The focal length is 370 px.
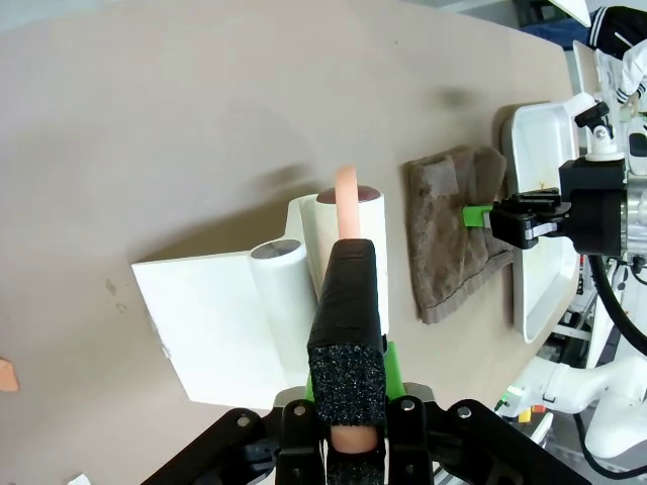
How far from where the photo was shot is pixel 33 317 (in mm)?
162

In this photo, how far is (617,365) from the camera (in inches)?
25.01

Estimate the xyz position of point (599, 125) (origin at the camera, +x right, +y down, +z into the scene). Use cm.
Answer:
(23.7, -10.5, 23.8)

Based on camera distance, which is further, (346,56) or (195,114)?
(346,56)

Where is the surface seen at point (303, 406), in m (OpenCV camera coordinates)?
(-0.006, 0.045, 0.098)

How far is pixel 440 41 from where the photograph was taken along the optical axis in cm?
33.5

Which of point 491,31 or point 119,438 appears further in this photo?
point 491,31

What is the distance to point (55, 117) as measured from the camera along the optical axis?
0.514 ft

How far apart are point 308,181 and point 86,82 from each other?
0.546 feet

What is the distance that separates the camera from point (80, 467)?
0.592ft

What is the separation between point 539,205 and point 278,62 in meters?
0.254

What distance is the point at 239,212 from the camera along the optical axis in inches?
9.23

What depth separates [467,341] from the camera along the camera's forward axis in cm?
43.5

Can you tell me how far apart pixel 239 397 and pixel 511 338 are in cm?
47.8

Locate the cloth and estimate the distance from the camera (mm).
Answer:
(449, 231), 361 mm

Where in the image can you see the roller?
(353, 217)

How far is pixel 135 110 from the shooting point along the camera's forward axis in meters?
0.185

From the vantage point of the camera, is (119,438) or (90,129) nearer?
(90,129)

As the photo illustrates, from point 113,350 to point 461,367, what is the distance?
0.404m
